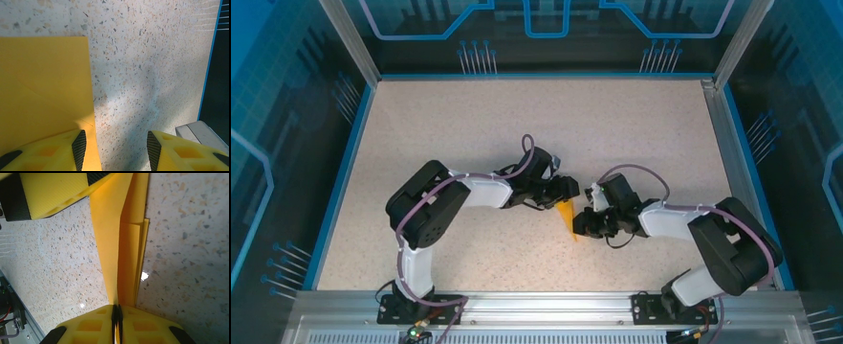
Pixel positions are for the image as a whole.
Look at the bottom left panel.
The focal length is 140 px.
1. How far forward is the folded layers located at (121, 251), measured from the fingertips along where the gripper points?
roughly 8 millimetres
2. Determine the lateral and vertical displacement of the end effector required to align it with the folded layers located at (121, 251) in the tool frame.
right: 3 millimetres; up: 40 millimetres
